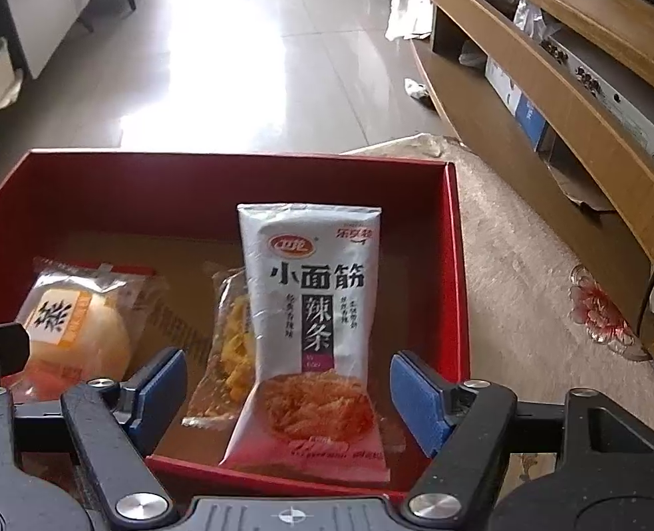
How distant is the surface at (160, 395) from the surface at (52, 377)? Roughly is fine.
about 13 cm
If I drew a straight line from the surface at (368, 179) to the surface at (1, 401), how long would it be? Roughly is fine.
about 22 cm
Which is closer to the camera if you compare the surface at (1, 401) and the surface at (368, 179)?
the surface at (1, 401)
